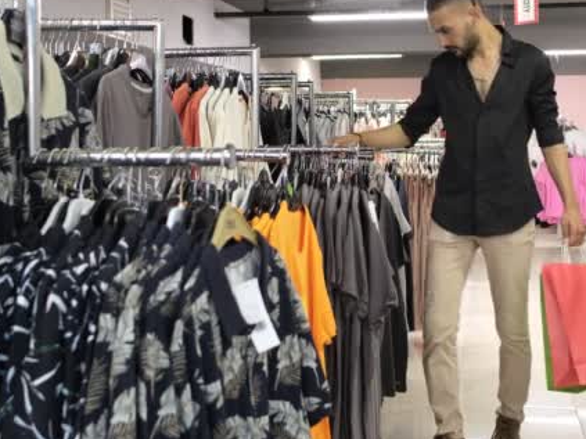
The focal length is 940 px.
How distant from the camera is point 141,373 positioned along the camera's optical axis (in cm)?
177

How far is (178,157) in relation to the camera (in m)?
2.05

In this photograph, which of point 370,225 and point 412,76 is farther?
point 412,76

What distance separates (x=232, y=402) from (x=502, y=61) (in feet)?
7.19

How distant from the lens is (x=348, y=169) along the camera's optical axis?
13.0ft

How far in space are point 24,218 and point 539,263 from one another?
9198 millimetres

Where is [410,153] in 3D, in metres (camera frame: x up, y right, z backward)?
(0.43, 0.76, -6.05)

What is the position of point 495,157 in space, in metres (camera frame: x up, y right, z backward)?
(0.24, 0.78, -3.62)

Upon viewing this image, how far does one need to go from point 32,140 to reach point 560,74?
55.5ft

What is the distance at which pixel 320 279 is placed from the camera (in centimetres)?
264

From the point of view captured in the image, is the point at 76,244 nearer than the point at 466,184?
Yes

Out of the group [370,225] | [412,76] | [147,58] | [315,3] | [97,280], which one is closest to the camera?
[97,280]

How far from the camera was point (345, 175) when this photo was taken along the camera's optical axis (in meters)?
3.82

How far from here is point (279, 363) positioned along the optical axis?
204cm

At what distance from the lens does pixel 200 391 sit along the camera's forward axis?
1816 millimetres

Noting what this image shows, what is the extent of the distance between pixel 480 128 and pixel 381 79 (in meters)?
15.7

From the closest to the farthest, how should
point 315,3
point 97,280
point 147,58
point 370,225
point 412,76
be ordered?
point 97,280
point 370,225
point 147,58
point 315,3
point 412,76

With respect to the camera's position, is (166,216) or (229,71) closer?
(166,216)

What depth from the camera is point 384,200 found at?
12.9ft

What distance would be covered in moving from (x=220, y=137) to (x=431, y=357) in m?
1.59

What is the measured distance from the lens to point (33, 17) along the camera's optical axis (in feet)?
6.88

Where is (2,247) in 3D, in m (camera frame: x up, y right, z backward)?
(-0.06, -0.60, -1.95)

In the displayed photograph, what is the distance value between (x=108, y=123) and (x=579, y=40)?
1334 cm
